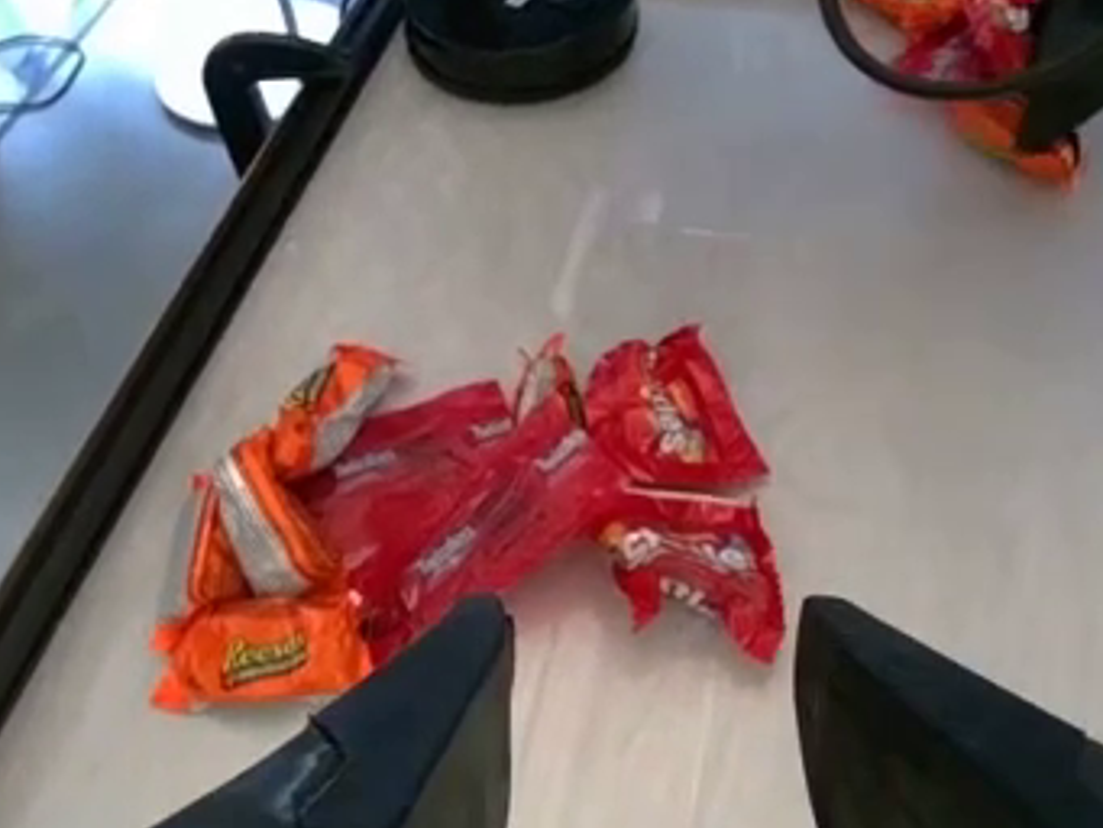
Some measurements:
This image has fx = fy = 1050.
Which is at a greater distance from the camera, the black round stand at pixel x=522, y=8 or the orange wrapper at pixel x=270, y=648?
I'd go with the black round stand.
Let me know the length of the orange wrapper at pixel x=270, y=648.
69 millimetres.
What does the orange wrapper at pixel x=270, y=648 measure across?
Approximately 36 millimetres.
